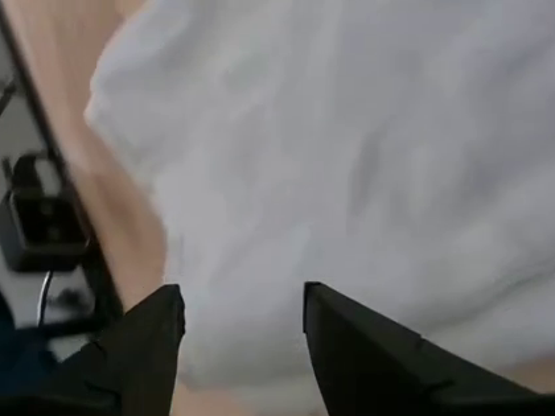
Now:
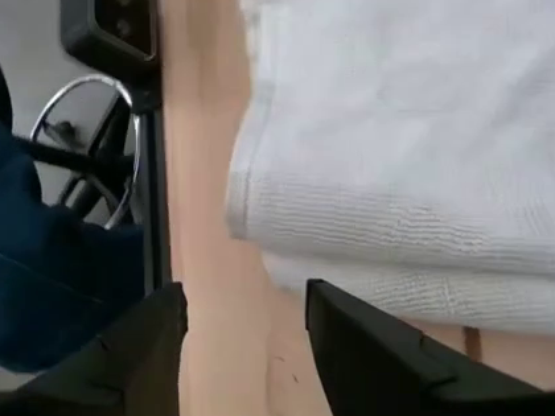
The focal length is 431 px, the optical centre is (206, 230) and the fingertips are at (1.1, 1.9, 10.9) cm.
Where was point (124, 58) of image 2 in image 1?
[62, 257]
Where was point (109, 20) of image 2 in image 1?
[39, 233]
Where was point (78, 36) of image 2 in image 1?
[18, 255]
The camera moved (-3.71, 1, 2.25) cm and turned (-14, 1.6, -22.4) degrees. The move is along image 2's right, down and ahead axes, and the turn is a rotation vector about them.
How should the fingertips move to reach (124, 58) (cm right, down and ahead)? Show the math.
In image 1: (62, 257)
Lens distortion: small
With the camera's turn undone = (62, 257) rotated by (14, -1.6, 22.4) degrees = (66, 91)
Disparity in x = 66 - 124 = -58 px
Pixels from centre = 66 - 206 = -140 px
Depth = (focal length · move right - pixels from centre · move ahead) / disparity = (431 · (-3.71) - (-140) · 2.25) / (-58) = (-1599.01 - (-315)) / (-58) = -1284.01 / (-58) = 22.1 cm
Right of the camera = (x - centre x) · depth / focal length = (124 - 206) · 22.1 / 431 = -4.2 cm
Down from the camera = (y - centre y) · depth / focal length = (58 - 230) · 22.1 / 431 = -8.8 cm
From the fingertips = (right, down, depth) - fingertips = (-4.2, -8.8, 22.1) - (1.1, 1.9, 10.9) = (-5.3, -10.7, 11.2) cm
Is that point where the fingertips would close? no
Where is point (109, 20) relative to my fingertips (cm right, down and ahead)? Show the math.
In image 1: (39, 233)
Lens distortion: small
With the camera's turn undone = (39, 233) rotated by (14, -1.6, 22.4) degrees = (50, 56)
Disparity in x = 50 - 109 = -59 px
Pixels from centre = 50 - 206 = -156 px
Depth = (focal length · move right - pixels from centre · move ahead) / disparity = (431 · (-3.71) - (-156) · 2.25) / (-59) = (-1599.01 - (-351)) / (-59) = -1248.01 / (-59) = 21.2 cm
Right of the camera = (x - centre x) · depth / focal length = (109 - 206) · 21.2 / 431 = -4.8 cm
Down from the camera = (y - centre y) · depth / focal length = (20 - 230) · 21.2 / 431 = -10.3 cm
From the fingertips = (right, down, depth) - fingertips = (-4.8, -10.3, 21.2) - (1.1, 1.9, 10.9) = (-5.9, -12.2, 10.3) cm
Is that point where the fingertips would close? no
